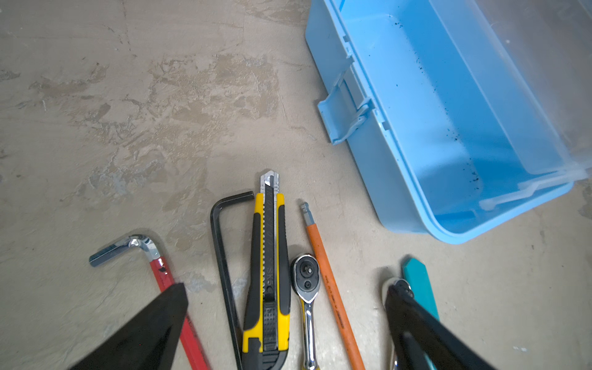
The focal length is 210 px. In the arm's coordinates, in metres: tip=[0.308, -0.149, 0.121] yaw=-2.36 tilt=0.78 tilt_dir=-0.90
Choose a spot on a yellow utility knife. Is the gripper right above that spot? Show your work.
Yellow utility knife: pixel (267, 272)
Spot straight below the gripper: (271, 274)
Gap right in the picture ≈ -0.003 m
Gap up in the picture ≈ 0.001 m
Picture right, in the arm's axes = (cos(yaw), sin(yaw)) = (cos(-2.36), sin(-2.36)) = (-0.710, -0.704)
Picture up, in the arm's axes = (-sin(yaw), cos(yaw)) = (0.704, -0.710)
Move = gap right × picture right + gap up × picture up = -0.003 × (-0.710, -0.704) + 0.001 × (0.704, -0.710) = (0.003, 0.001) m
Target = tip + move = (0.308, -0.149) + (0.003, 0.001) = (0.311, -0.148) m
Length of the move = √(0.003² + 0.001²) = 0.003 m
Lined up (within 0.02 m)? 0.003 < 0.02, so yes
